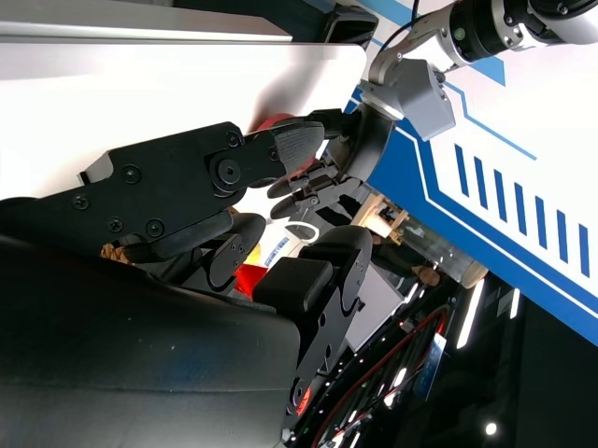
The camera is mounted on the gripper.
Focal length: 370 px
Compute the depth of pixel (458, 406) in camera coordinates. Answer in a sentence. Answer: Pixel (458, 406) lies at roughly 325.0cm from the camera.
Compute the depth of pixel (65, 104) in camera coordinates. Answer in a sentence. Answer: Pixel (65, 104) lies at roughly 21.5cm from the camera.
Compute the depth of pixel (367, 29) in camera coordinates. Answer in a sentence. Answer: Pixel (367, 29) lies at roughly 92.9cm from the camera.
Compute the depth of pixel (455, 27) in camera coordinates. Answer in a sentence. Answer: Pixel (455, 27) lies at roughly 36.7cm from the camera.
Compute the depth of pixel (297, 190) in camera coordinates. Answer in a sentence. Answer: Pixel (297, 190) lies at roughly 44.2cm from the camera.
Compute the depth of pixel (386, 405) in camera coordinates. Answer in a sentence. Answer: Pixel (386, 405) lies at roughly 393.3cm from the camera.
